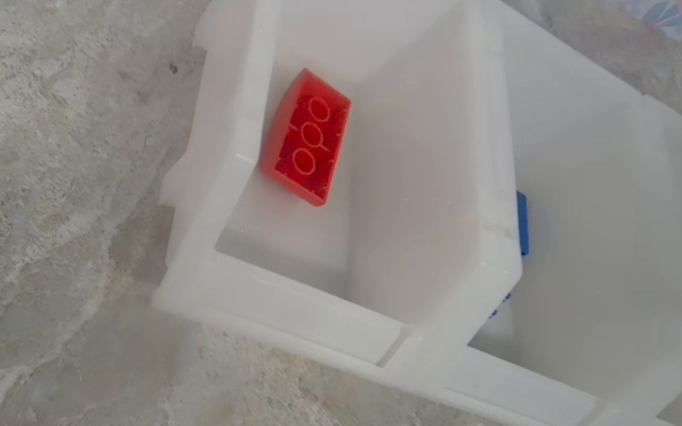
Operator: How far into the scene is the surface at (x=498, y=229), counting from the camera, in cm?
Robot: I'd say 24.9 centimeters.
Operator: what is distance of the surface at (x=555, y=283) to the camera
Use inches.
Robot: Maybe 14.1 inches.
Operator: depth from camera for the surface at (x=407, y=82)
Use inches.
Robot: 12.2 inches from the camera.
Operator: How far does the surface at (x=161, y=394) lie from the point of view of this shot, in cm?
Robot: 21.1 centimeters from the camera.
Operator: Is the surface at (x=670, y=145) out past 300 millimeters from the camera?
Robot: Yes.
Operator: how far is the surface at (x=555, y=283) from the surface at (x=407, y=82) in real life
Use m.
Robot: ~0.139 meters
